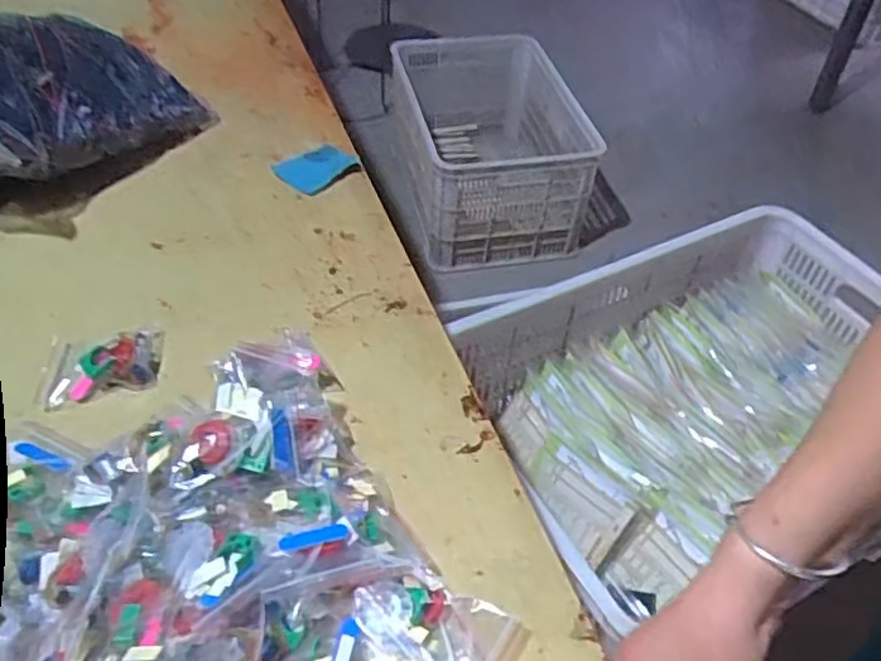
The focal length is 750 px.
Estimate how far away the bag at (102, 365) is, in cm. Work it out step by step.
Edges: (46, 383), (163, 356)
Actual size ~ 10.8 cm
Size in the image = sqrt((163 - 46)**2 + (383 - 356)**2) = 120 px
Depth = focal length * actual size / size in the image = 750 * 10.8 / 120 = 67.5 cm
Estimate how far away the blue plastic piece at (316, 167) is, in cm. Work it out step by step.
Edges: (284, 182), (355, 156)
Actual size ~ 9.2 cm
Size in the image = sqrt((355 - 284)**2 + (182 - 156)**2) = 76 px
Depth = focal length * actual size / size in the image = 750 * 9.2 / 76 = 90.8 cm
